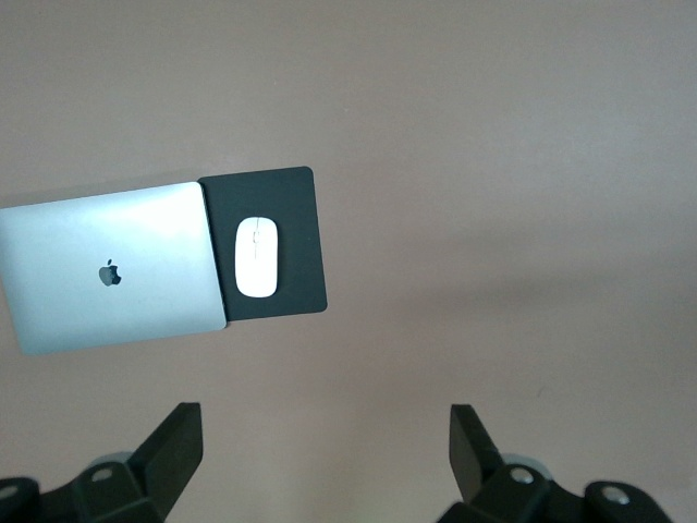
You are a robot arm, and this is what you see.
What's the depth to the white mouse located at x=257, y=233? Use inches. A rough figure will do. approx. 23 inches
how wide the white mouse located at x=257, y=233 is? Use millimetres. approx. 57 millimetres
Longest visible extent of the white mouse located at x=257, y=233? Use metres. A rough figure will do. approx. 0.11 metres
